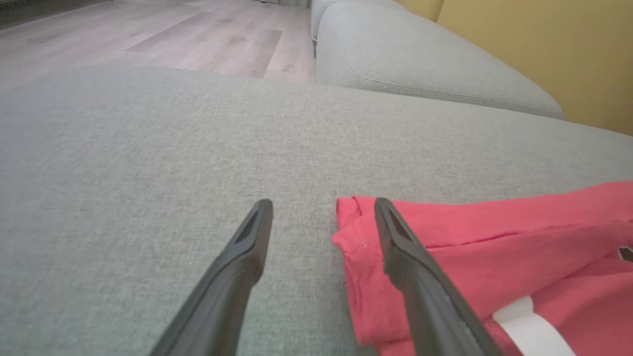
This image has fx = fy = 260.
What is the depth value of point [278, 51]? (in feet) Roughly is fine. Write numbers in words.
Six feet.

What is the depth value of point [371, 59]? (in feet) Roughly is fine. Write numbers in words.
Two feet.

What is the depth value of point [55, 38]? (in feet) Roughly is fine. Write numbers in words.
Four feet.

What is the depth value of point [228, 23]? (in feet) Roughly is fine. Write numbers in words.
Seven feet.

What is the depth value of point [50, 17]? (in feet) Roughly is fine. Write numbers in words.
Five feet.

